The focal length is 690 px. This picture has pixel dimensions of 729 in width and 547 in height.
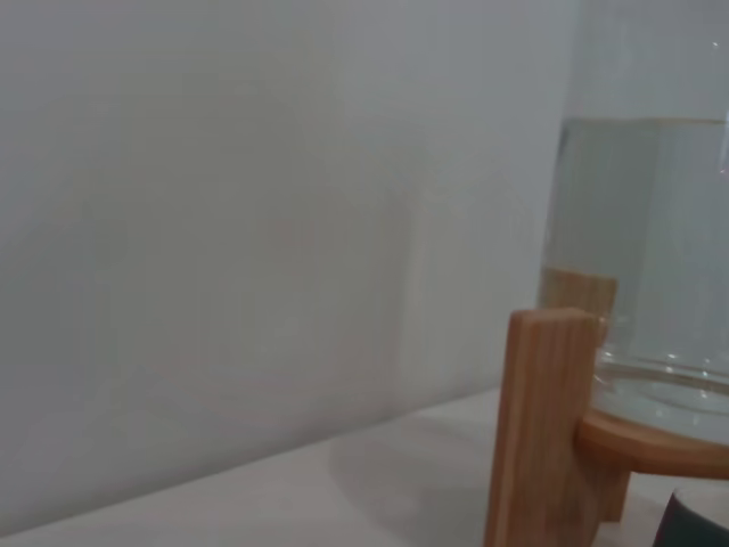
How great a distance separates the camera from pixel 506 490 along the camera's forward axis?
27.6 centimetres

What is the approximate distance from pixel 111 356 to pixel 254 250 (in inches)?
4.01

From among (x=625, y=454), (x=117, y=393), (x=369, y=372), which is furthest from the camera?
(x=369, y=372)

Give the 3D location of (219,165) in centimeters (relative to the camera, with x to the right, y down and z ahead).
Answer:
(-7.6, -6.1, 38.5)

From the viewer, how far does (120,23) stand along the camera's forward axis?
0.328m

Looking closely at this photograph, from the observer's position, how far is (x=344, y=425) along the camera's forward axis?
20.21 inches

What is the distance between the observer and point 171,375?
0.396 meters

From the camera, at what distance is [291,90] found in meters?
0.411

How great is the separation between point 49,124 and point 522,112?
418 mm

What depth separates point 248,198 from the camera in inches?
15.96

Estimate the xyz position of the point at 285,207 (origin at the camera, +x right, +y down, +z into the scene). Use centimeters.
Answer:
(-4.4, -4.2, 42.9)

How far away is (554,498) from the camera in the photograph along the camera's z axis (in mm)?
294

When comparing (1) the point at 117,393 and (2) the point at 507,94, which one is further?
(2) the point at 507,94

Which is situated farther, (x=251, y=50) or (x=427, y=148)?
(x=427, y=148)

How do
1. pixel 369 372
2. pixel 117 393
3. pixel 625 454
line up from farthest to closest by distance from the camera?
pixel 369 372 > pixel 117 393 > pixel 625 454

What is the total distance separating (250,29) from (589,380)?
254mm

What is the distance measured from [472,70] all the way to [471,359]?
0.253 metres

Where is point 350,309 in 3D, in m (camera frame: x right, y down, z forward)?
(-0.005, 0.024, 0.494)

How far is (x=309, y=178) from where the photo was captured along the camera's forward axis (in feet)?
1.440

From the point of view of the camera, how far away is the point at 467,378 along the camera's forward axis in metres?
0.634

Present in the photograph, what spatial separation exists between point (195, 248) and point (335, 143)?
123 mm

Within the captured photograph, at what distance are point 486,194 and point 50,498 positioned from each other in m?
0.409

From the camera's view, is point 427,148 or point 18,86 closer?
point 18,86
